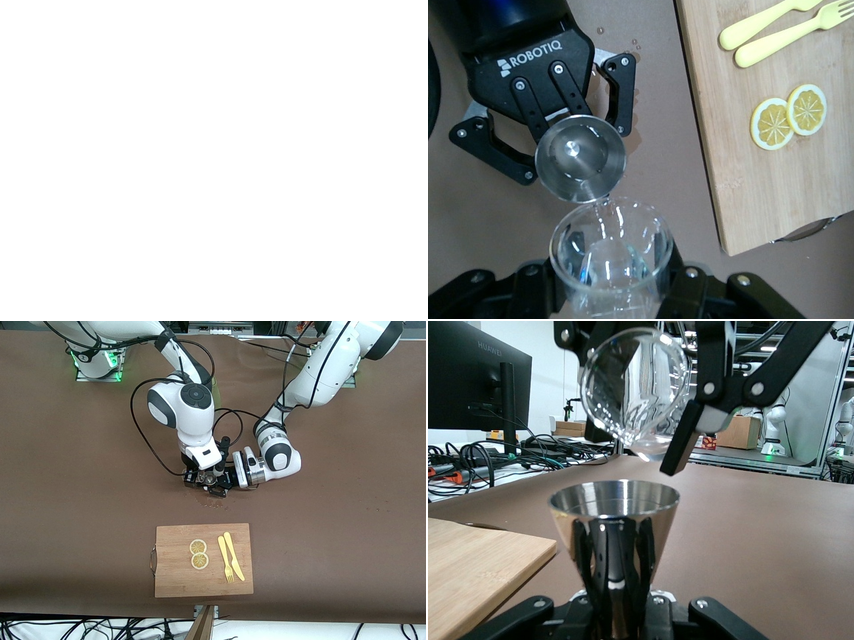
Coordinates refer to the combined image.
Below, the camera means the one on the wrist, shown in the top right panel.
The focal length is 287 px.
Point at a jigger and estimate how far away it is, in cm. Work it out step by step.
Location: (580, 158)
Endpoints: (553, 194), (608, 122)
Apparent size = sqrt((608 - 553)^2 + (194 - 122)^2) = 91 px
True size: about 4.5 cm
Distance = focal length * true size / apparent size = 287 * 4.5 / 91 = 14.2 cm
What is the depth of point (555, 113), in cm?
17.6
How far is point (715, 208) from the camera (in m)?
0.338
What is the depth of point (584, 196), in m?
0.148
